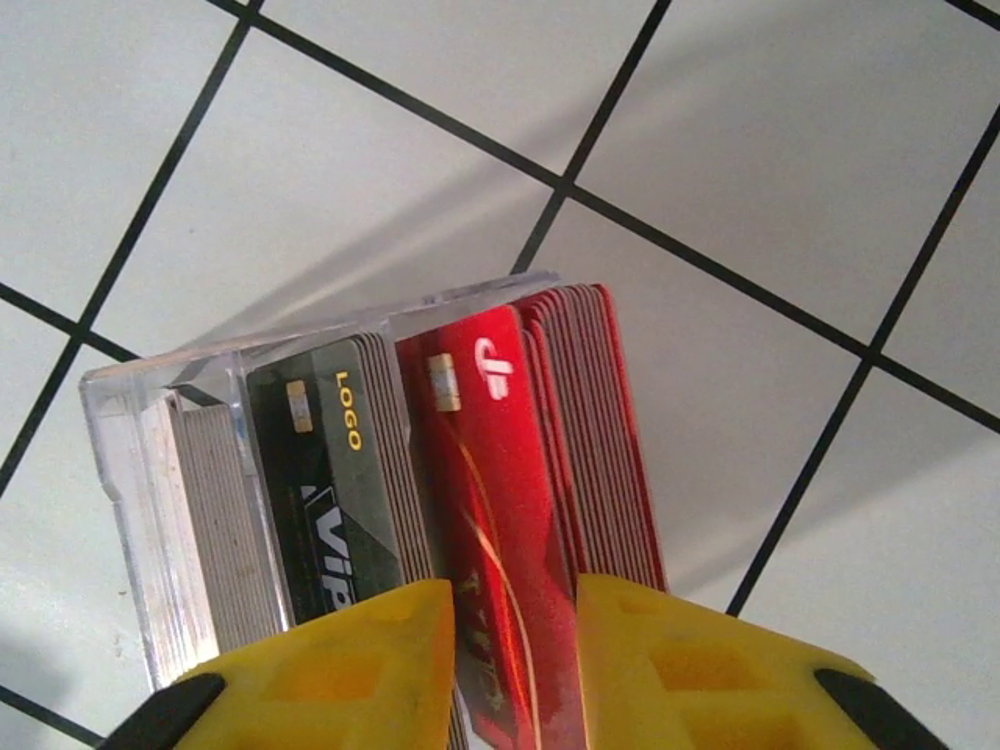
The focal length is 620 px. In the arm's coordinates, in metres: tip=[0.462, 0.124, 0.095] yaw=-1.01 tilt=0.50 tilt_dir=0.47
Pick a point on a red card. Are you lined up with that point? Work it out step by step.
Red card: pixel (496, 469)
Going straight down, the gripper lands at: (509, 583)
Error right in the picture ≈ -0.002 m
Error up in the picture ≈ 0.019 m
Picture right, in the arm's axes = (cos(yaw), sin(yaw)) = (cos(-1.01), sin(-1.01)) = (0.532, -0.847)
Picture up, in the arm's axes = (-sin(yaw), cos(yaw)) = (0.847, 0.532)
Move = error right × picture right + error up × picture up = -0.002 × (0.532, -0.847) + 0.019 × (0.847, 0.532) = (0.015, 0.012) m
New position = tip + move = (0.462, 0.124) + (0.015, 0.012) = (0.477, 0.136) m
Distance to move = √(0.015² + 0.012²) = 0.019 m
Lined up (within 0.02 m)? 0.019 < 0.02, so yes
